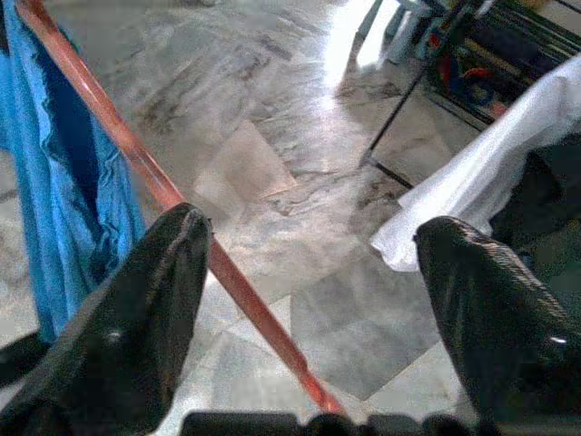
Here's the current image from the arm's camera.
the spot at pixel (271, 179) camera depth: 113 cm.
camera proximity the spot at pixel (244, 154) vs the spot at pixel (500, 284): The spot at pixel (500, 284).
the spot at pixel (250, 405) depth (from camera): 75 cm.
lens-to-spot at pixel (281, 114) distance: 133 cm.
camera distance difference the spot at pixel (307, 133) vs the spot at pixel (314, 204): 19 cm.
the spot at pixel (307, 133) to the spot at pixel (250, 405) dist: 89 cm.
